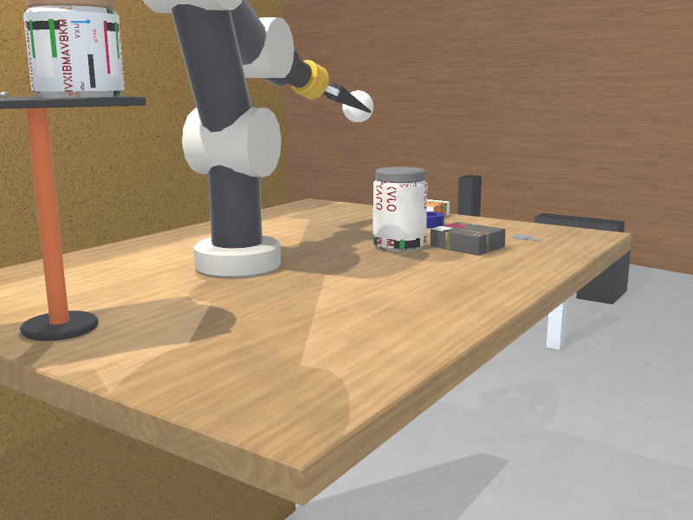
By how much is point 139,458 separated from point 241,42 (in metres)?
0.79

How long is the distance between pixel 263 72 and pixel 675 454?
5.432 ft

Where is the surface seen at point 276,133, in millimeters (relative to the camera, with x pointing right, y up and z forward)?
(-92, 167, 950)

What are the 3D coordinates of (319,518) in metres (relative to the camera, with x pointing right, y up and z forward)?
(-0.066, -0.630, 1.754)

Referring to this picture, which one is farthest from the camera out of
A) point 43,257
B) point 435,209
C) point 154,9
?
point 435,209

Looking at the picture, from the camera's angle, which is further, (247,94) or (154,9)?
(247,94)

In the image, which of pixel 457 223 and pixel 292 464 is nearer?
pixel 292 464

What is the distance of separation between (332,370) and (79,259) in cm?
55.2

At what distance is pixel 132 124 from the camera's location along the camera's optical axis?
1.22 m

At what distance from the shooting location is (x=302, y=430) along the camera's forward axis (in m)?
0.53

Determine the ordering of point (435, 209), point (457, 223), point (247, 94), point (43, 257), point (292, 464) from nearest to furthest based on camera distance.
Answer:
point (292, 464)
point (43, 257)
point (247, 94)
point (457, 223)
point (435, 209)

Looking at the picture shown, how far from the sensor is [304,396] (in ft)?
1.92

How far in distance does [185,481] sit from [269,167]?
2.593 ft

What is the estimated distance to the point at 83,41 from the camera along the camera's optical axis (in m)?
0.66

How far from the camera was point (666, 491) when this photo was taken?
185.8 centimetres

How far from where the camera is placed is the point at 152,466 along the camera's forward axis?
53.81 inches

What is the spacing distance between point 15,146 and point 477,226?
2.287 ft

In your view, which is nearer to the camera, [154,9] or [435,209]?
[154,9]

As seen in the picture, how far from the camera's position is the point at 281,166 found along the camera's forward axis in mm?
1562

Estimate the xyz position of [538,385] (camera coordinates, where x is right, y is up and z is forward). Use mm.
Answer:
(667, -435, 2505)

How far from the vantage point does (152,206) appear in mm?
1282

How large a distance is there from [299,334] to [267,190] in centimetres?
84.7

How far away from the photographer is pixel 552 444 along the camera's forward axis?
6.898ft
